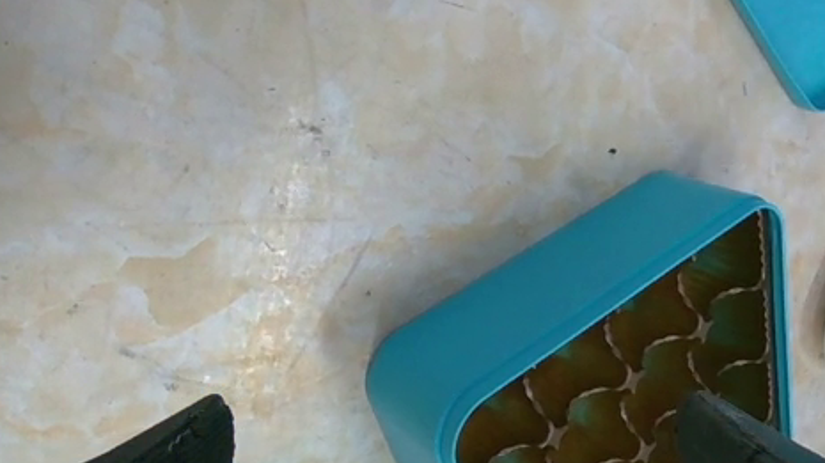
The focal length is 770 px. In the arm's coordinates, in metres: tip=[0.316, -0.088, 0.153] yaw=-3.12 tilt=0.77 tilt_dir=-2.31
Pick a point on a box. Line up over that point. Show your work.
Box: at (533, 378)
Where the gripper would land: (224, 255)
Error right in the image ≈ 0.102 m
Error up in the image ≈ -0.055 m
Image right, in the arm's axes = (cos(yaw), sin(yaw)) = (cos(-3.12), sin(-3.12)) = (-1.000, -0.022)
Image up, in the arm's axes = (-sin(yaw), cos(yaw)) = (0.022, -1.000)
Move = error right × image right + error up × image up = 0.102 × (-1.000, -0.022) + (-0.055) × (0.022, -1.000) = (-0.103, 0.053) m
Target = tip + move = (0.316, -0.088) + (-0.103, 0.053) = (0.213, -0.035) m
Distance to move = √((-0.103)² + 0.053²) = 0.116 m
Lined up to begin with (within 0.02 m)? 0.116 ≥ 0.02, so no
